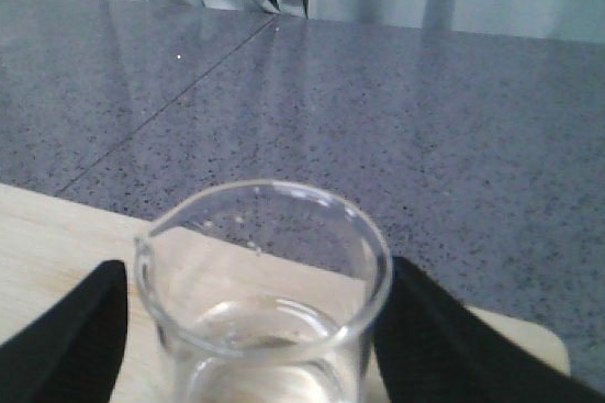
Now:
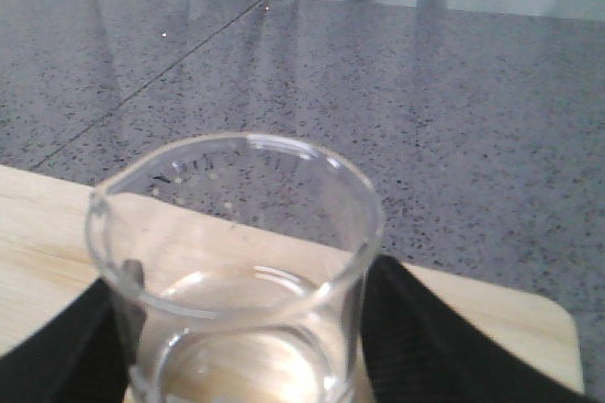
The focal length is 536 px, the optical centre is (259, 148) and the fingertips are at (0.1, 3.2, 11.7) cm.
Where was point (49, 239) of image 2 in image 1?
[81, 265]
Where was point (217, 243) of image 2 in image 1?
[243, 272]
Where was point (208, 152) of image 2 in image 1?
[237, 196]
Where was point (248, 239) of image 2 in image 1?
[270, 269]
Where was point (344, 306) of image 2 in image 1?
[358, 343]
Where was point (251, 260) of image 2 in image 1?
[273, 290]
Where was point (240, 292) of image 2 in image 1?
[262, 321]
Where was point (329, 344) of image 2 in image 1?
[343, 374]
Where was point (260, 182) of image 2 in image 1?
[282, 222]
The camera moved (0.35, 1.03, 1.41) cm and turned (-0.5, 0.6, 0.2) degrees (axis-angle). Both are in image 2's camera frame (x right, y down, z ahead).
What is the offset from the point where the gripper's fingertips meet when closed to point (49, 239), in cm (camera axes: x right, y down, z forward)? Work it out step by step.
In image 1: (81, 265)
Lens distortion: small
Corrected for the turn = (81, 265) rotated by (0.5, -0.6, -0.2) degrees = (75, 261)
Parallax in x = 75 - 49 = 26 px
Pixels from centre = 75 - 259 = -184 px
Depth = (focal length · move right - pixels from centre · move ahead) / parallax = (536 · 0.35 - (-184) · 1.41) / 26 = (187.6 - (-259.44)) / 26 = 447.04 / 26 = 17.2 cm
Right of the camera = (x - centre x) · depth / focal length = (49 - 259) · 17.2 / 536 = -6.7 cm
Down from the camera = (y - centre y) · depth / focal length = (239 - 148) · 17.2 / 536 = 2.9 cm
Offset = (right, down, depth) - fingertips = (-6.7, 2.9, 17.2) - (0.1, 3.2, 11.7) = (-6.8, -0.3, 5.5) cm
Between the fingers? no
